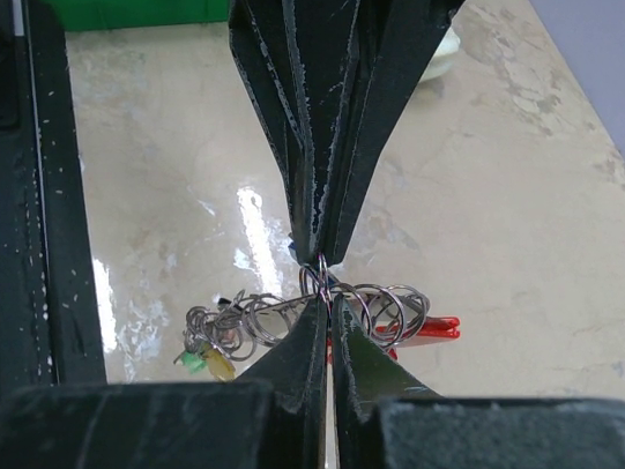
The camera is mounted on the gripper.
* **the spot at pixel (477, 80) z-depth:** 64.9 cm
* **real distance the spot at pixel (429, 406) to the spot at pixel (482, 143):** 62.1 cm
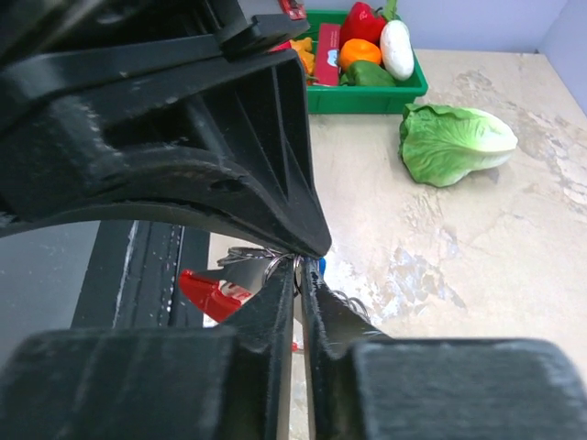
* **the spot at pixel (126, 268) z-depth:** 46.2 cm
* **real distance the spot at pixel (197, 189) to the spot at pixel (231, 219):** 2.7 cm
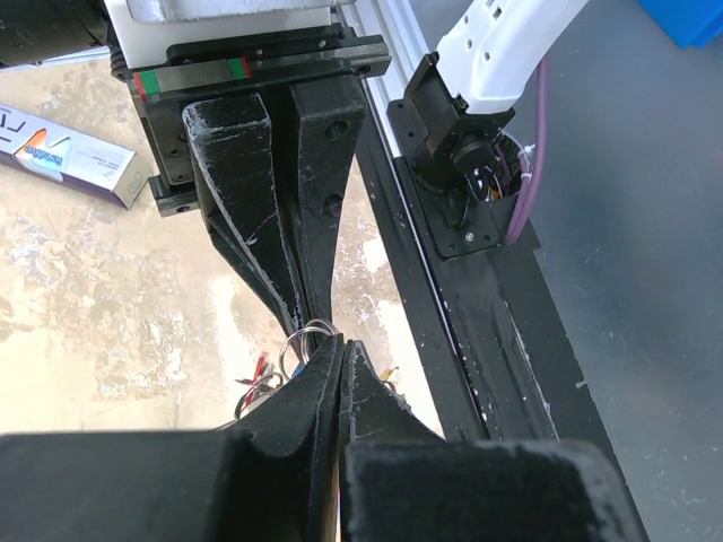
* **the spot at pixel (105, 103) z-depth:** 48.9 cm
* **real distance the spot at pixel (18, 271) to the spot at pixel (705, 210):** 74.3 cm
